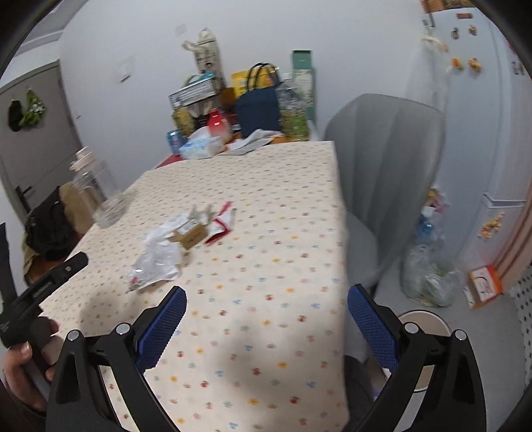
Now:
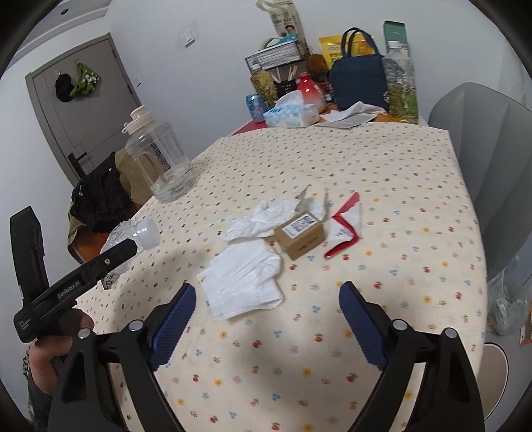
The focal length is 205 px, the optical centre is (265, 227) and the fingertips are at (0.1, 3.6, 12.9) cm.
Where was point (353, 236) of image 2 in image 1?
[225, 229]
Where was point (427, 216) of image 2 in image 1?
[285, 209]
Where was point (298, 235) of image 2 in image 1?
[186, 232]
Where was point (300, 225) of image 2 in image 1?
[188, 226]
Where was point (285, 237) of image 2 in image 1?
[178, 235]
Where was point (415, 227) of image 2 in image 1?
[273, 217]
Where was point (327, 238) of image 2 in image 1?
[209, 234]
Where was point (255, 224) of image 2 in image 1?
[162, 229]
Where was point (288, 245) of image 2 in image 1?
[180, 239]
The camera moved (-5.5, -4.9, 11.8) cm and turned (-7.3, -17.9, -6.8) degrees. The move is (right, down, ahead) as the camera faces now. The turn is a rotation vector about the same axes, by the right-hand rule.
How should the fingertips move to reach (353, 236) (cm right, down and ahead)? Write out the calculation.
Same point in image 1: (225, 229)
Lens distortion: too large to triangulate
Depth by eye: about 20.5 cm
Right of the camera: about 9.4 cm
Down from the camera: about 0.9 cm
From the fingertips = (right, down, depth) - fingertips = (9.4, 0.9, 20.5) - (0.1, 3.6, 12.9) = (9.3, -2.7, 7.6) cm
Between the fingers? no
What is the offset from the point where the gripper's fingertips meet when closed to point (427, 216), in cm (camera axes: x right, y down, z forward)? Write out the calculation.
Same point in image 1: (285, 209)
Lens distortion: too large to triangulate
Depth by eye: about 19.3 cm
Right of the camera: about 19.8 cm
Down from the camera: about -1.4 cm
From the fingertips = (right, down, depth) - fingertips = (19.8, -1.4, 19.3) - (0.1, 3.6, 12.9) = (19.7, -5.0, 6.4) cm
Between the fingers? no
